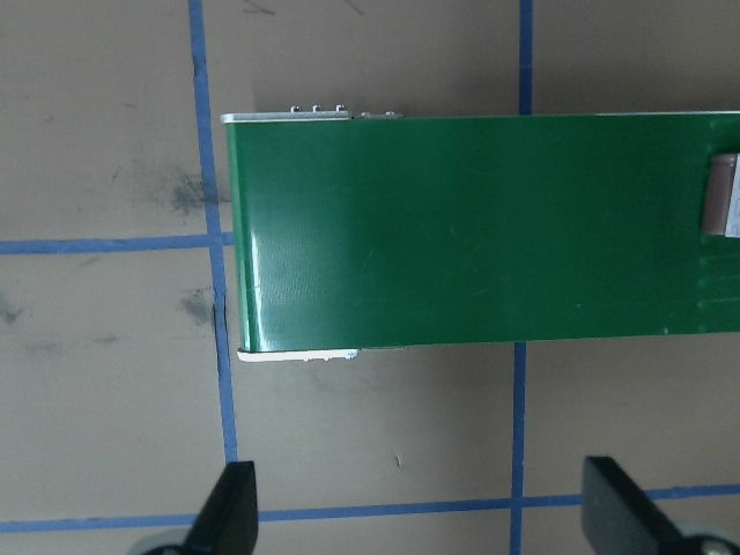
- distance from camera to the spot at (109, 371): 16.9 inches.
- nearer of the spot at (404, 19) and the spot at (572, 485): The spot at (404, 19).
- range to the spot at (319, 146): 13.4 inches.
